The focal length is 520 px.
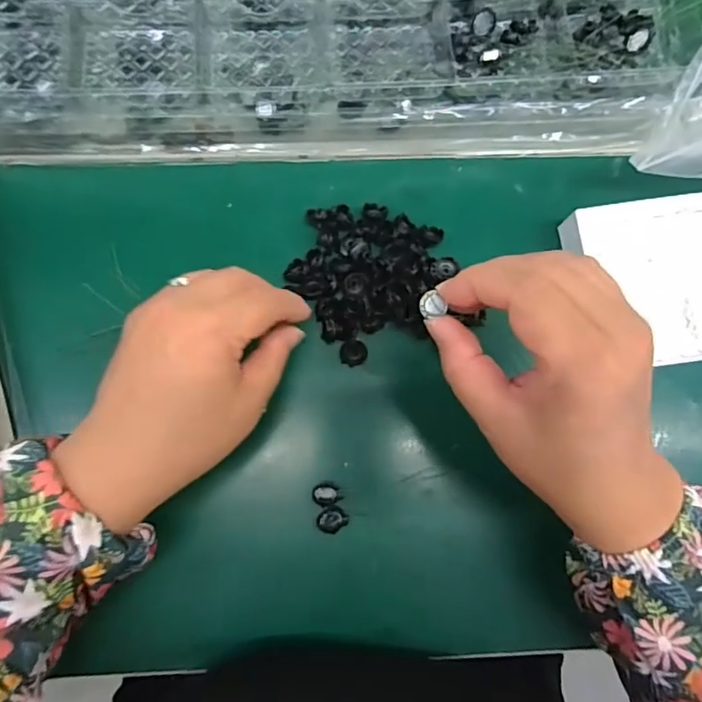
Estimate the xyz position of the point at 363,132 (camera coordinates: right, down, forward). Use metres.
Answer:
(0.008, -0.141, 0.338)

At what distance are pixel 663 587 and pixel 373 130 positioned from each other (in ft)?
0.965

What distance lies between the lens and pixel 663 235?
335mm

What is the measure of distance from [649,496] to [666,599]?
0.045m

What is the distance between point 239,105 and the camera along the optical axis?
0.327 metres

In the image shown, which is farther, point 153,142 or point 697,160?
point 153,142

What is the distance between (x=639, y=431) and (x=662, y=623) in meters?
0.095

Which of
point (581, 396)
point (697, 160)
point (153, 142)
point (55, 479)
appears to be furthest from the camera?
point (153, 142)

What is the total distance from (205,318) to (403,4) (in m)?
0.245

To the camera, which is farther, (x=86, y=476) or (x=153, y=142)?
(x=153, y=142)

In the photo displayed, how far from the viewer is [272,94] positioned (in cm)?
31.0

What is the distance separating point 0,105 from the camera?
0.289m

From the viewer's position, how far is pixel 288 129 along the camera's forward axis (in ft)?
1.093

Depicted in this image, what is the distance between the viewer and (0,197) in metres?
0.322

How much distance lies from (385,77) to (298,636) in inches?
13.78

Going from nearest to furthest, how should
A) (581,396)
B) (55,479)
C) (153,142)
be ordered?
(581,396), (55,479), (153,142)

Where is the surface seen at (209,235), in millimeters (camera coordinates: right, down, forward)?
(-90, -73, 330)

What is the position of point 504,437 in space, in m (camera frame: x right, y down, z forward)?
(0.063, 0.035, 0.213)

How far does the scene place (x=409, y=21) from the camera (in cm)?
32.3

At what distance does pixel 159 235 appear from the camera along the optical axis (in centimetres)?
32.5

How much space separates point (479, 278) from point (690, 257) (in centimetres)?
21.3

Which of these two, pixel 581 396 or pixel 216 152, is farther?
pixel 216 152

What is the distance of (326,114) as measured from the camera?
1.068 feet
